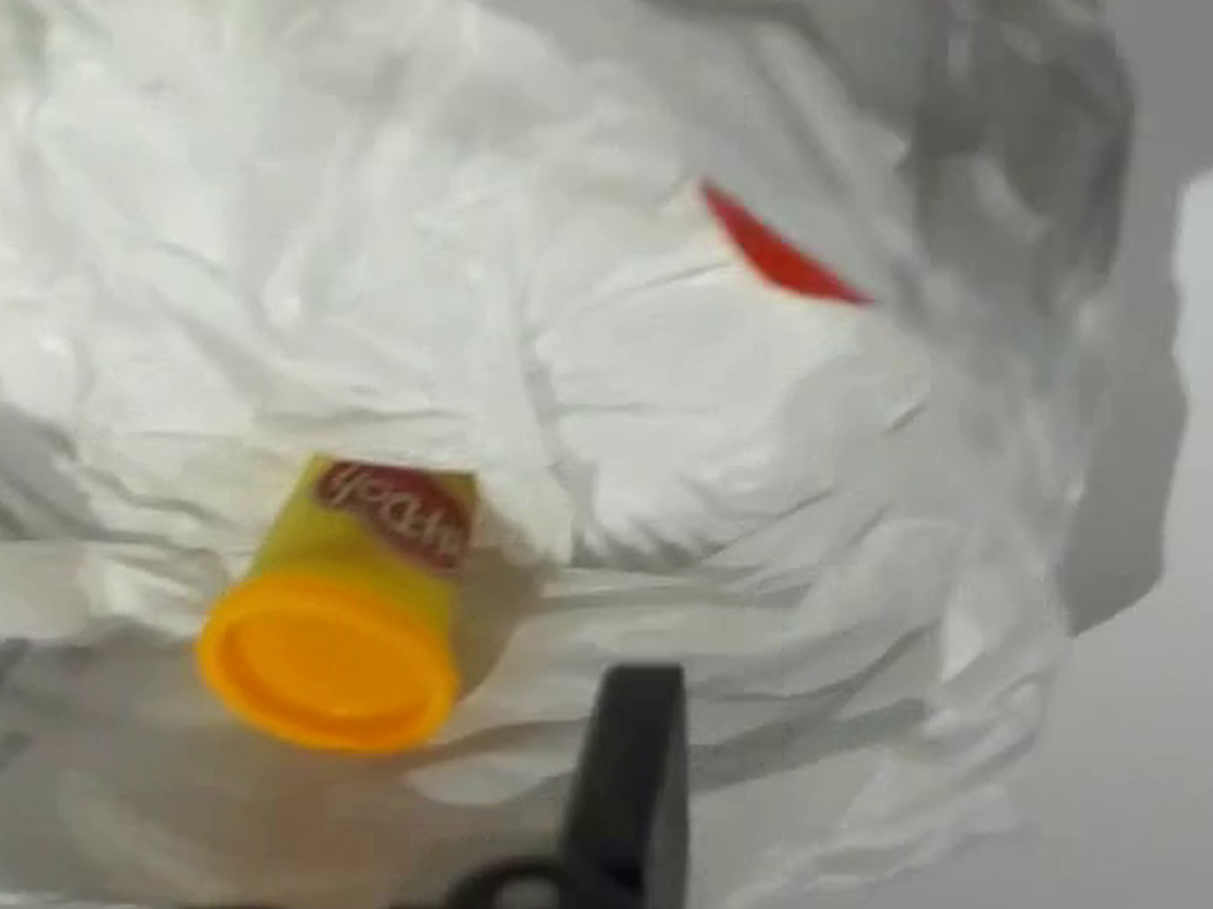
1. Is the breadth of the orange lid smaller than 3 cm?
no
